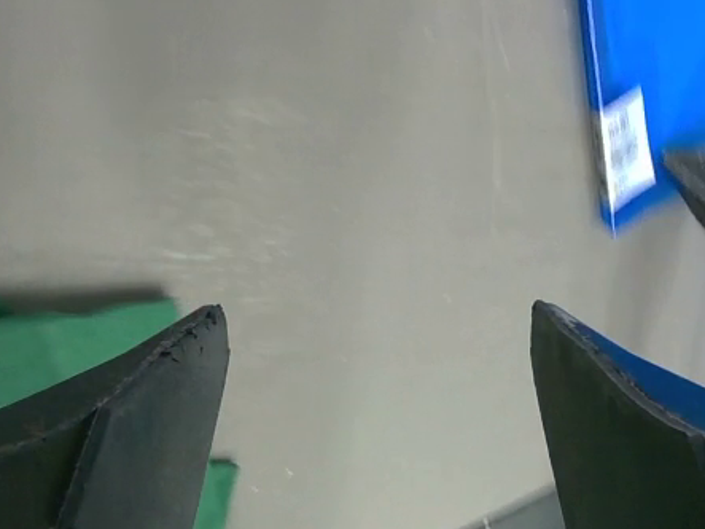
| closest to lens, the spot at pixel (462, 220) or the grey tabletop at (253, 96) | The grey tabletop at (253, 96). |
| sensor-to-spot at pixel (648, 265) distance | 52.8 centimeters. |
| camera range to the spot at pixel (67, 64) | 24.1 centimeters. |
